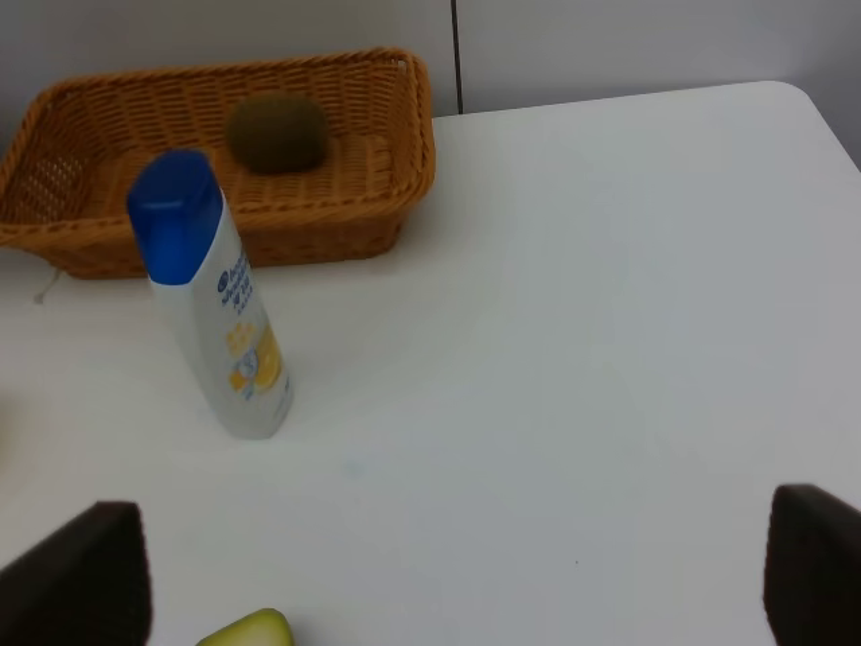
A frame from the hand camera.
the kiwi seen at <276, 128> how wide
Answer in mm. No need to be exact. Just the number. 79
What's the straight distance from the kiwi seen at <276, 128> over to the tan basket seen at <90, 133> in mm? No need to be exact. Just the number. 161
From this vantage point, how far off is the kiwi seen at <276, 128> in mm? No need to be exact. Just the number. 625
